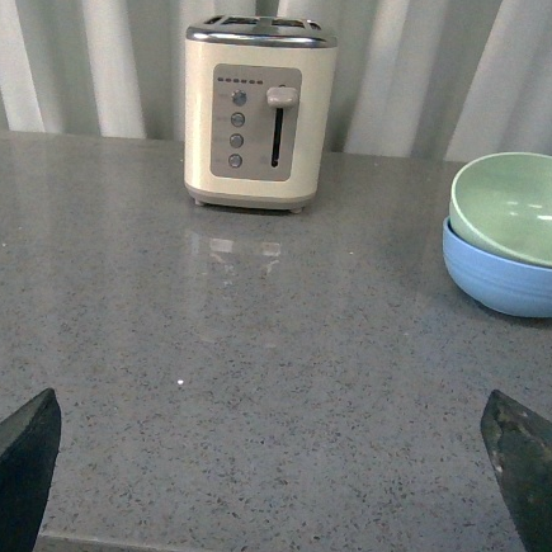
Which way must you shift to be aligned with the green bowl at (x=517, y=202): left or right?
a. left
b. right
b. right
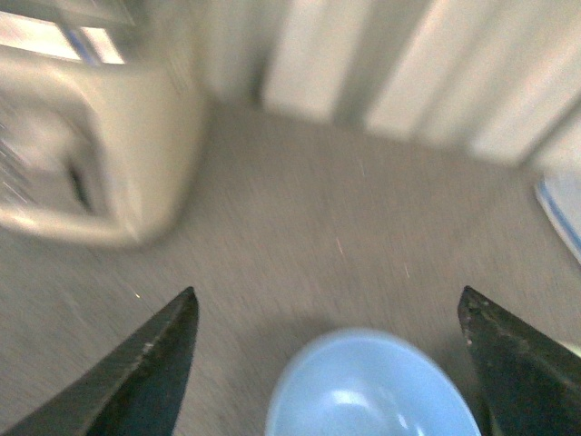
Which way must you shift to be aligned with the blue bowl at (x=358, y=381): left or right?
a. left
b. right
b. right
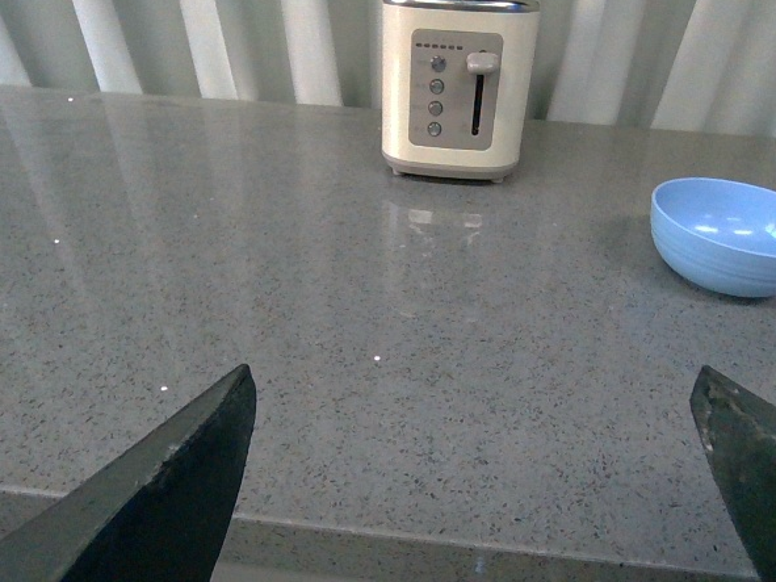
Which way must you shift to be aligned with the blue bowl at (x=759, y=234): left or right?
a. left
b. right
b. right
